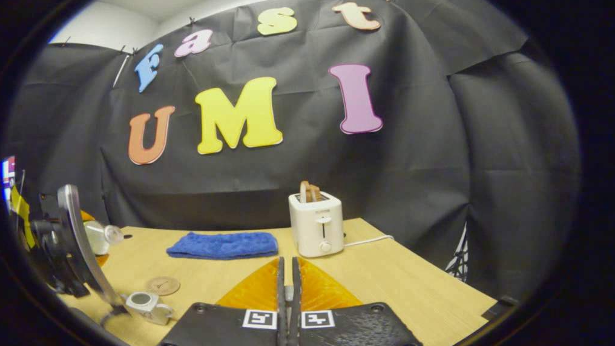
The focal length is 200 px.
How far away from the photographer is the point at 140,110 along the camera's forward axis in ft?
2.23

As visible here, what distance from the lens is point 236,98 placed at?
68.7cm

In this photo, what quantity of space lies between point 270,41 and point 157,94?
64.0cm

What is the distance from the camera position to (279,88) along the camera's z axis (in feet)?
2.21

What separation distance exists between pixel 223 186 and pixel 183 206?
8.35 inches

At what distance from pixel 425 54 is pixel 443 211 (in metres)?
0.70

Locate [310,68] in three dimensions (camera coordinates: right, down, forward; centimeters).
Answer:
(2.2, -46.1, 66.2)

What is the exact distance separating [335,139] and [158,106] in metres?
0.84

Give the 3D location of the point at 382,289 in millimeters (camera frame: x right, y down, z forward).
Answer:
(148, 247, 286)

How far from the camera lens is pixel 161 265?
0.37 m

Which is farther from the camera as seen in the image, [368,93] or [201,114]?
[201,114]

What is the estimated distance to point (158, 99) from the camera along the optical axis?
688mm

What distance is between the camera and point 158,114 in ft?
2.24

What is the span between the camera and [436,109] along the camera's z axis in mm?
573

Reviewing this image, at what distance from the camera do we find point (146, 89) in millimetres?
687

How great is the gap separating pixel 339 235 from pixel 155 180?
782 mm

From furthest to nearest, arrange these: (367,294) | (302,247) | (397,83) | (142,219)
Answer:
(142,219) > (397,83) > (302,247) > (367,294)

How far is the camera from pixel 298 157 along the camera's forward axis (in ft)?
2.20

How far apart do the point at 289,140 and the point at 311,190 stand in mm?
239

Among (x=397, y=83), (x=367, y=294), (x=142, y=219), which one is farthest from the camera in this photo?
(x=142, y=219)

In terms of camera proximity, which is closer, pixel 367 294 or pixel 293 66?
pixel 367 294

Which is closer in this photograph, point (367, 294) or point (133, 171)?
point (367, 294)

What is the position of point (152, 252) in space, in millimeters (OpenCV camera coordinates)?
(-496, 302, 433)
